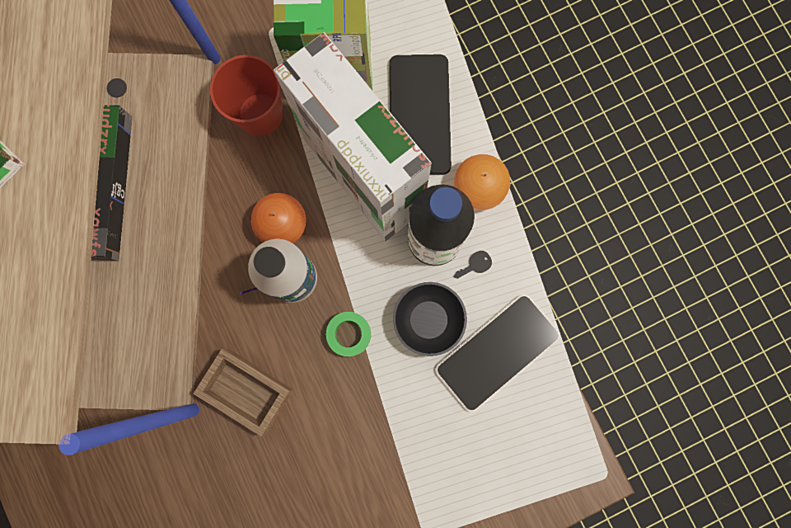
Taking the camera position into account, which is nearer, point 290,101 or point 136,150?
point 290,101

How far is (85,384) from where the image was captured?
81.1cm

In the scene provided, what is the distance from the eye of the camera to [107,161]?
0.804 metres

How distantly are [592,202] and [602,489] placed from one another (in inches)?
31.05

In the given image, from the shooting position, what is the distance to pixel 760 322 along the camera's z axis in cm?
142.6

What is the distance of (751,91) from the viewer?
1.490 metres

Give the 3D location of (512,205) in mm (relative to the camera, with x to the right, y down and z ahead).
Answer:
(144, -72, 846)

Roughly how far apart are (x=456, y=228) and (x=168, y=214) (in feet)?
1.235

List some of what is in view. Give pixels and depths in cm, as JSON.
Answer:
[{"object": "key", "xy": [476, 264], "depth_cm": 83.3}]

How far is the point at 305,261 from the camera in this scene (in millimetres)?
736

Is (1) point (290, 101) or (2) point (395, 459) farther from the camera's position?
(2) point (395, 459)

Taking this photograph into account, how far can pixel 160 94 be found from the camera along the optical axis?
0.857 meters

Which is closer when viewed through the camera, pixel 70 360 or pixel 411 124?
pixel 70 360

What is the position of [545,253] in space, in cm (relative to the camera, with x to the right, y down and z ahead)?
(31.8, -2.2, 144.7)

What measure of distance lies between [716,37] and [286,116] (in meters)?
1.107

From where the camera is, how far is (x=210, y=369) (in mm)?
789

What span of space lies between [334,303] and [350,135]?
10.39 inches

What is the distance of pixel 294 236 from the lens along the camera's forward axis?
0.801 metres
